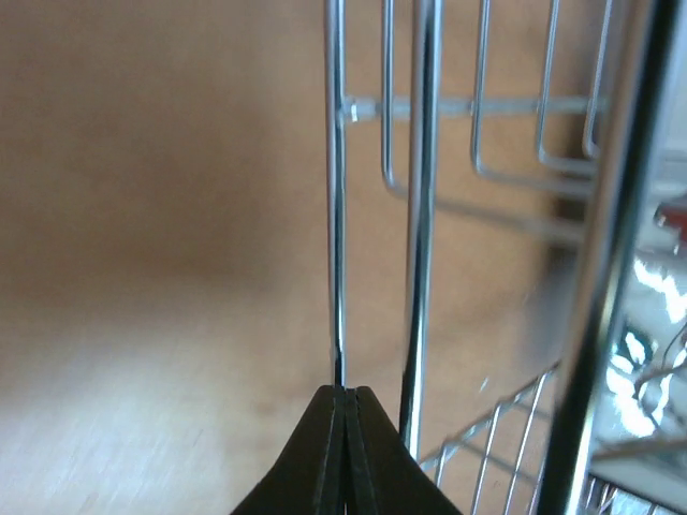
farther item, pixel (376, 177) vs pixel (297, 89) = Pixel (376, 177)
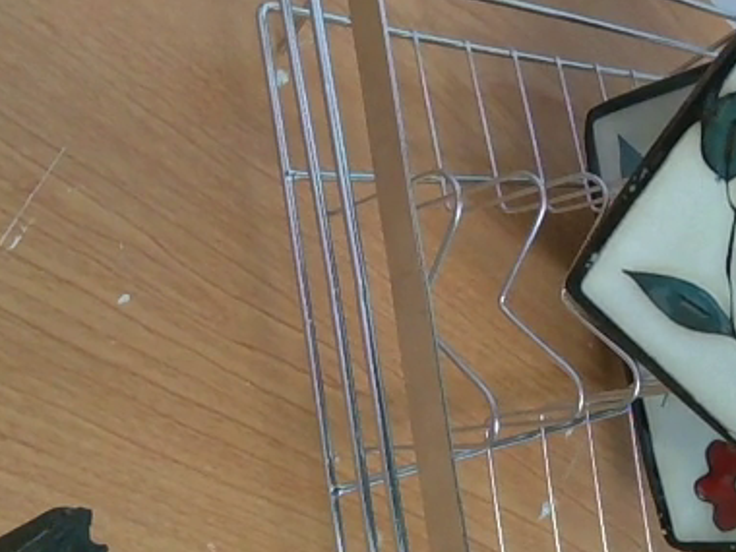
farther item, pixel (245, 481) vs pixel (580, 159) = Pixel (580, 159)
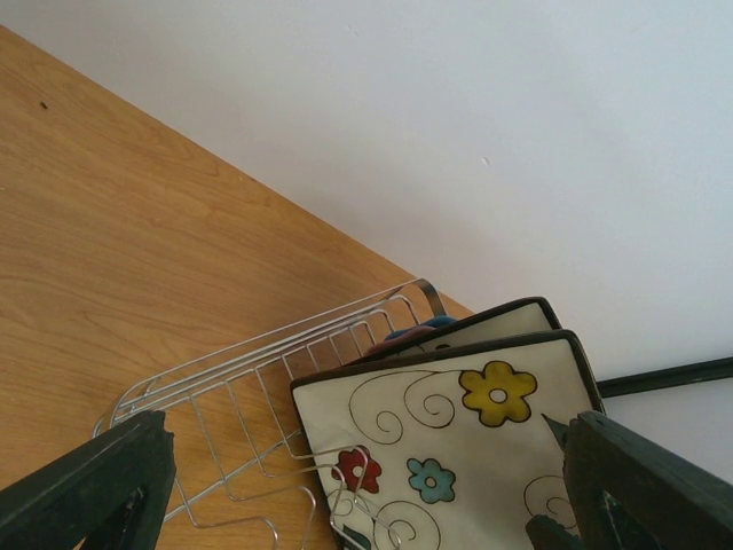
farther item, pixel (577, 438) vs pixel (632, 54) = Pixel (632, 54)
